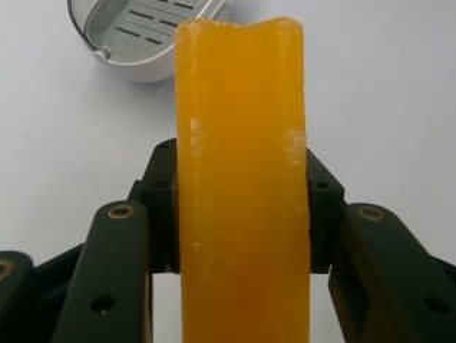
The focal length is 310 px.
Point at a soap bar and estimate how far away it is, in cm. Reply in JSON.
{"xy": [240, 180], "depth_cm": 7.8}
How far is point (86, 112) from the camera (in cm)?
23.9
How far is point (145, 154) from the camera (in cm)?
22.8
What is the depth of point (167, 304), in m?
0.203
